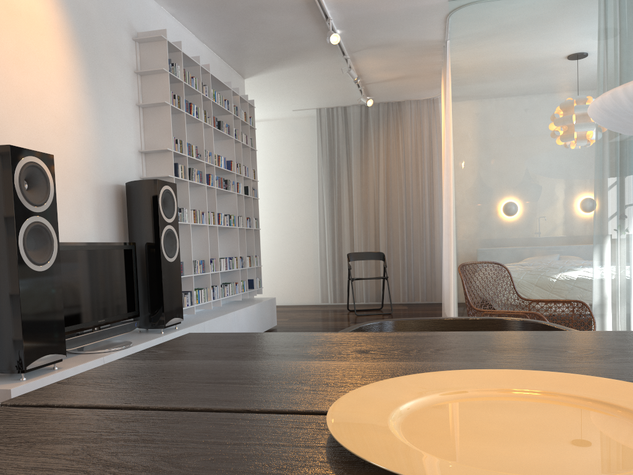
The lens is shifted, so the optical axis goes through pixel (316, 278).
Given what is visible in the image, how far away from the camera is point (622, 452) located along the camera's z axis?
1.44ft

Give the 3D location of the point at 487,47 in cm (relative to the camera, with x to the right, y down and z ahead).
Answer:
(136, -184, 435)

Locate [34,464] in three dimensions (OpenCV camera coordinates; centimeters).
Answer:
(-24, 16, 46)

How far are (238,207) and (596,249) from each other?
321 centimetres

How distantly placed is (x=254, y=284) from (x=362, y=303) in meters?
2.66

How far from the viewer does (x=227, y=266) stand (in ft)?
16.4

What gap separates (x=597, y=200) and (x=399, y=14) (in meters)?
2.23

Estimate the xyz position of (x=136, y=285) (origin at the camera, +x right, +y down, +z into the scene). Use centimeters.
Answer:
(-114, 4, 347)

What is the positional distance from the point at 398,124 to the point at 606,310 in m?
4.08

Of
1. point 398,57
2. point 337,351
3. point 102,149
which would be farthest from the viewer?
point 398,57

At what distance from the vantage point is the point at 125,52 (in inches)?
148

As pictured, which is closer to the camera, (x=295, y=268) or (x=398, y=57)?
(x=398, y=57)

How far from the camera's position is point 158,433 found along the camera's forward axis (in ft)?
1.74

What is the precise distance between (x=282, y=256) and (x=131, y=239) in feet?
15.3

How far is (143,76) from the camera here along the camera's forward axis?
155 inches

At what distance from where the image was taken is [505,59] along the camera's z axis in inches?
170

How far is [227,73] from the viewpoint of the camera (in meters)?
5.69

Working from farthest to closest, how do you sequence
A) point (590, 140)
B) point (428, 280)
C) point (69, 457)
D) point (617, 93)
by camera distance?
point (428, 280), point (590, 140), point (617, 93), point (69, 457)

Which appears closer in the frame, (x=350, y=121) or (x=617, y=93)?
(x=617, y=93)

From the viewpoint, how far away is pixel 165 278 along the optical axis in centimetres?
359

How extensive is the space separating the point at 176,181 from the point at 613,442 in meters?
4.04

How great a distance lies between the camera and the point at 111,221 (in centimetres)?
356

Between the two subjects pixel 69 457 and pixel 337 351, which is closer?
pixel 69 457
